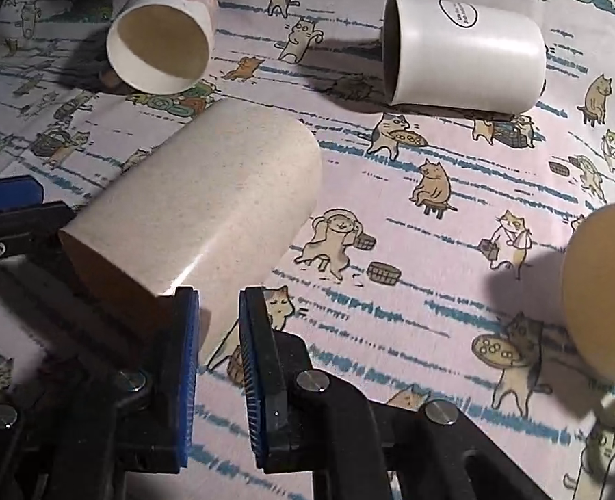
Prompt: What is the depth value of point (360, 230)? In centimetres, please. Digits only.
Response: 22.3

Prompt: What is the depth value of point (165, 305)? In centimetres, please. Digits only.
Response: 12.7

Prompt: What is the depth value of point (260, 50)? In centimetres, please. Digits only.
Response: 34.4

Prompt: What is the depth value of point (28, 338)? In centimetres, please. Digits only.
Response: 17.7

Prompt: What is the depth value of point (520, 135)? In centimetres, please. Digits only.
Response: 27.4

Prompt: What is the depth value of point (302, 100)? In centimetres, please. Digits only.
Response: 29.6

